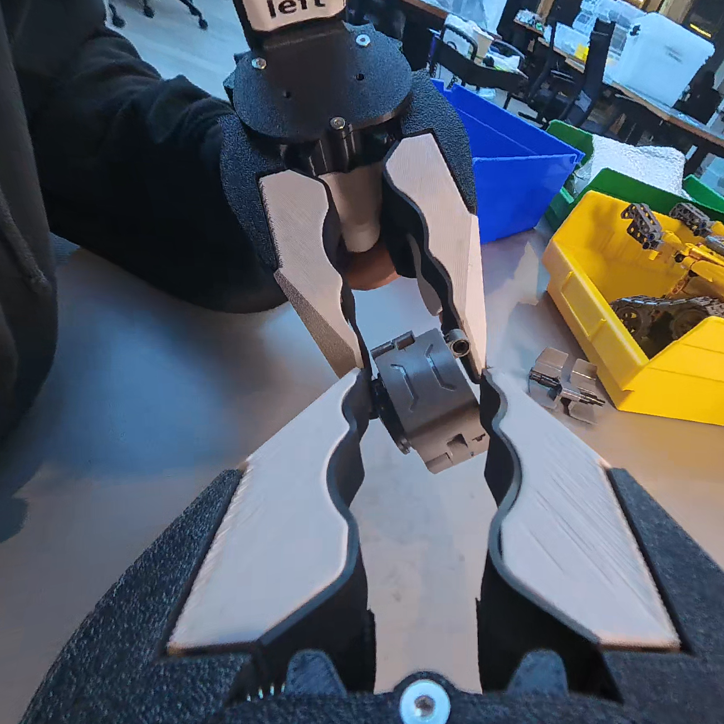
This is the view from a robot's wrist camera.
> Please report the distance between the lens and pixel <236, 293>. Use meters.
0.321 m.
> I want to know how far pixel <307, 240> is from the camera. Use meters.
0.181 m.
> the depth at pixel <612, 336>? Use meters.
0.337 m.
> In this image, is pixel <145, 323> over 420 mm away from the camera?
No.
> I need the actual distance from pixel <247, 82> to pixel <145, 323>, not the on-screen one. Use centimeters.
15.2 cm.
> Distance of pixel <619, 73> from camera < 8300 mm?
Yes.
